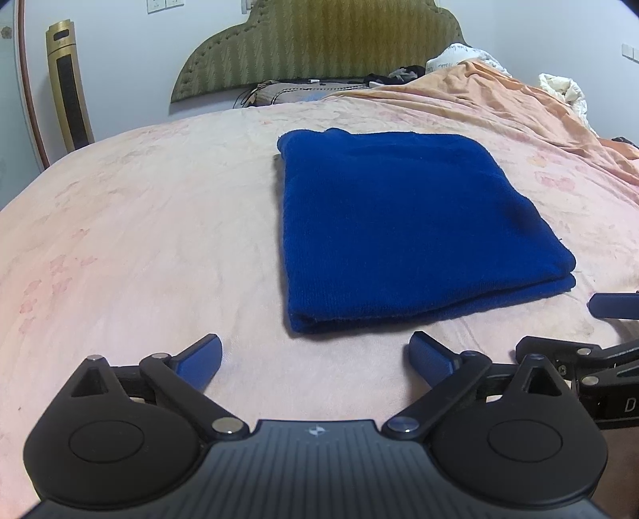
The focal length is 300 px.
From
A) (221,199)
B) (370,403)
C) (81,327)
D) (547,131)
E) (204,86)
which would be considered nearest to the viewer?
(370,403)

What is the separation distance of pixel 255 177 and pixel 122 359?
8.99 inches

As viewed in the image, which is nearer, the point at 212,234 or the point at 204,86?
the point at 212,234

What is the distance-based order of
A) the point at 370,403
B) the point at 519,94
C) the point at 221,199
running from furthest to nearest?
the point at 519,94 > the point at 221,199 > the point at 370,403

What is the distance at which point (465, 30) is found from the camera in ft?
4.54

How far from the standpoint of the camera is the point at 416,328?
0.511 feet

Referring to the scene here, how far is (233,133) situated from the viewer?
441mm

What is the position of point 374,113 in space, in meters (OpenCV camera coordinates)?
(0.117, -0.297, 0.526)

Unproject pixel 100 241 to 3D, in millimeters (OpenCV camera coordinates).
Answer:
(-201, -22, 227)

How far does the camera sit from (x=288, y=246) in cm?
18.3

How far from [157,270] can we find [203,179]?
0.15 meters

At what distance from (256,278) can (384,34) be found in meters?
1.75

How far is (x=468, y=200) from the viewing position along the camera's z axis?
0.21 m

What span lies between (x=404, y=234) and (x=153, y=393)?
16.4 cm

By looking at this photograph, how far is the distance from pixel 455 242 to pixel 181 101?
56.31 inches

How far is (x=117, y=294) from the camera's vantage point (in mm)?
176

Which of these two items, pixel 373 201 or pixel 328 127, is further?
pixel 328 127

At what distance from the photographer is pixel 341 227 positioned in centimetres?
19.0

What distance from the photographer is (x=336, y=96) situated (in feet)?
2.21

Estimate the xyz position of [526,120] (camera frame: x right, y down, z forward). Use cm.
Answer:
(46.1, -31.3, 47.1)

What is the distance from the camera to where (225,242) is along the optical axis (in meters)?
0.22

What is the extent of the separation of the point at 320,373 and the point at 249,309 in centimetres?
5.8
